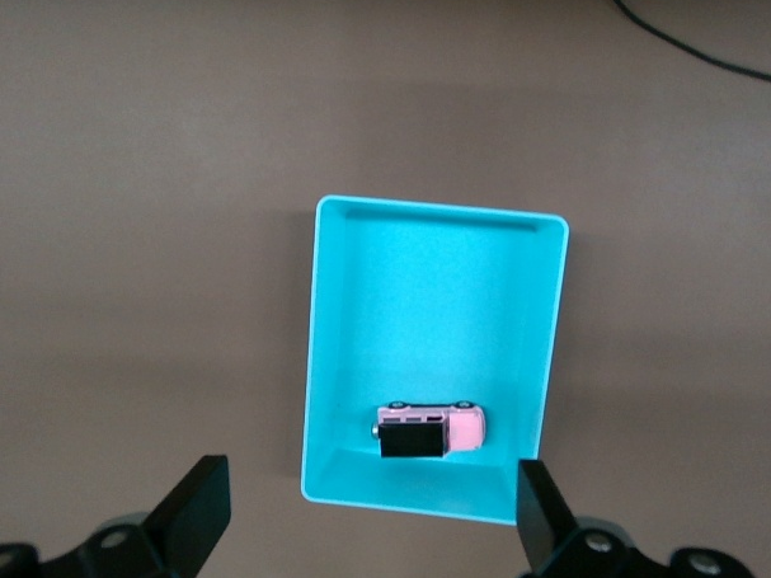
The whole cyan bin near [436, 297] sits 416mm from the gripper's fingertips.
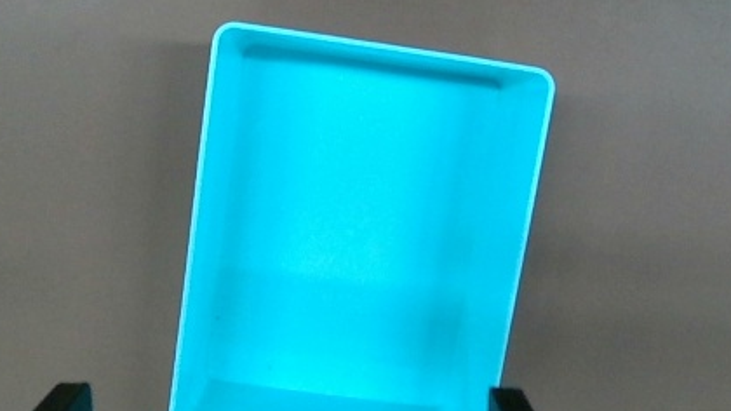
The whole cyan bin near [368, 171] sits 413mm from the gripper's fingertips.
